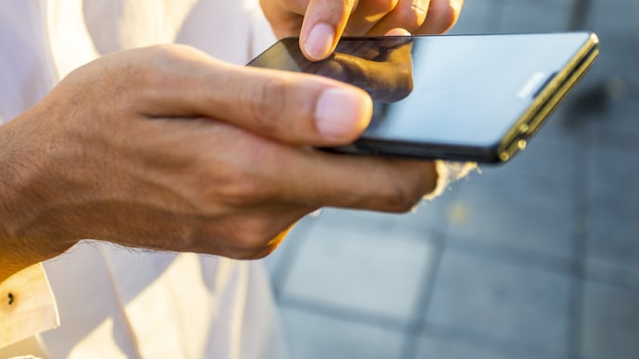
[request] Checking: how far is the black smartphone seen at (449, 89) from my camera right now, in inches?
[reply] 16.4
